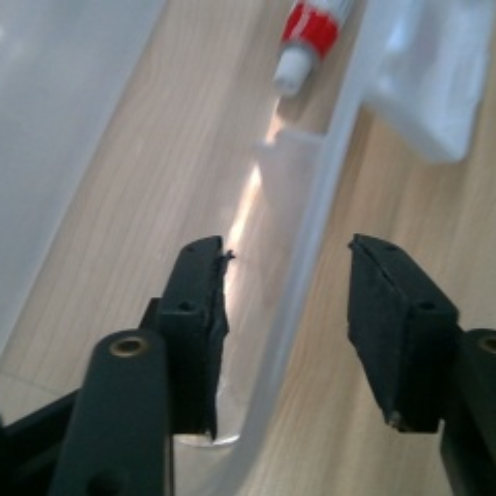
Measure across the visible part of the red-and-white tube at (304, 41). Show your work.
Physical size ≈ 2.1 cm
Endpoints: (285, 31), (328, 53)
Apparent size = √((328 - 285)² + (53 - 31)²) = 48 px
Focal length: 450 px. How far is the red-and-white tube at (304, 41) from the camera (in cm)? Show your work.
Depth = focal length × physical size / apparent size = 450 × 2.1 / 48 = 19.7 cm
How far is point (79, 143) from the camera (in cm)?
22.9
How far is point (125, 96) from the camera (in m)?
0.233
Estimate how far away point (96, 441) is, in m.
0.052
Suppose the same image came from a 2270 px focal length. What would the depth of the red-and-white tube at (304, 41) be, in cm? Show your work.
Depth = focal length × physical size / apparent size = 2270 × 2.1 / 48 = 99.3 cm
